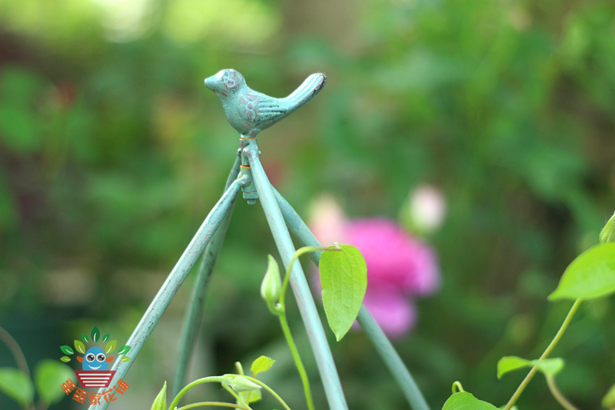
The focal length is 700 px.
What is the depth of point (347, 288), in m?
0.391
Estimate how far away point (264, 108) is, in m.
0.424
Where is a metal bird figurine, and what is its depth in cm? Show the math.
Location: (257, 103)
Edge pixels: (222, 101), (319, 91)
Apparent span = sqrt((319 - 222)^2 + (101 - 91)^2) = 98 px
True span ≈ 5.9 cm
Distance from the camera = focal length * true span / apparent span = 700 * 5.9 / 98 = 42.1 cm
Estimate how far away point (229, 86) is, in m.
0.416
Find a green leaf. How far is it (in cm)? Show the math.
Location: (343, 287)
Edge pixels: (338, 341), (344, 245)
Apparent span = sqrt((344 - 338)^2 + (341 - 245)^2) = 96 px
True span ≈ 5.4 cm
Distance from the camera = focal length * true span / apparent span = 700 * 5.4 / 96 = 39.4 cm
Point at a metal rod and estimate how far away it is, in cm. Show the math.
Location: (201, 292)
Edge pixels: (173, 396), (237, 156)
Apparent span = sqrt((237 - 173)^2 + (396 - 156)^2) = 248 px
True span ≈ 16.6 cm
Distance from the camera = focal length * true span / apparent span = 700 * 16.6 / 248 = 46.9 cm
